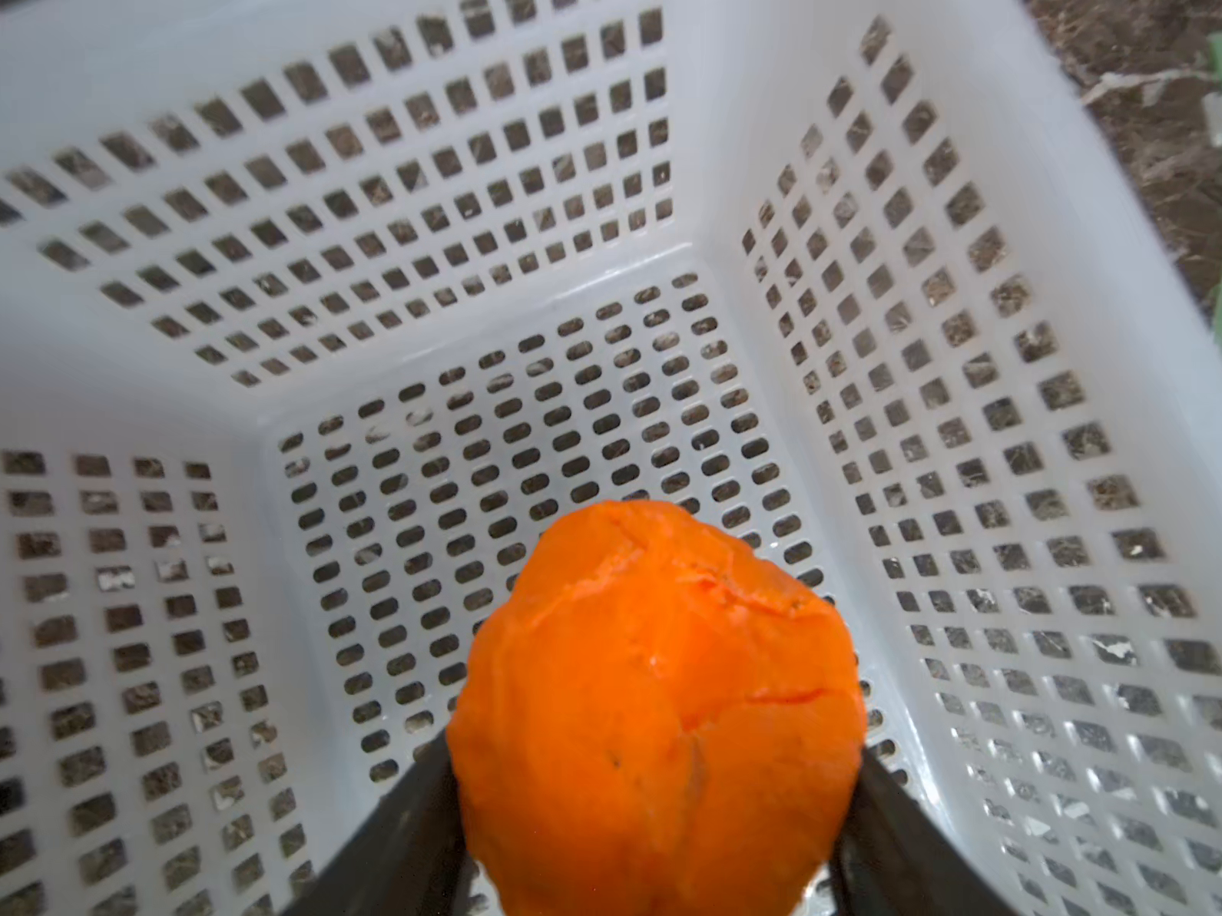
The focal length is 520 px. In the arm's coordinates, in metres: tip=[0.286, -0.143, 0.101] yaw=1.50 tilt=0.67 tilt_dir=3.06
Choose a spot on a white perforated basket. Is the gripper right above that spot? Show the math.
White perforated basket: pixel (712, 121)
Where the gripper would land: (645, 750)
Offset right in the image ≈ 0.021 m
Offset up in the image ≈ 0.148 m
Image right, in the arm's axes = (cos(yaw), sin(yaw)) = (cos(1.50), sin(1.50)) = (0.071, 0.997)
Image up, in the arm's axes = (-sin(yaw), cos(yaw)) = (-0.997, 0.071)
Move = offset right × image right + offset up × image up = 0.021 × (0.071, 0.997) + 0.148 × (-0.997, 0.071) = (-0.146, 0.031) m
Target = tip + move = (0.286, -0.143) + (-0.146, 0.031) = (0.140, -0.112) m
Distance to move = √((-0.146)² + 0.031²) = 0.149 m
Lined up (within 0.02 m)? 0.149 ≥ 0.02, so no
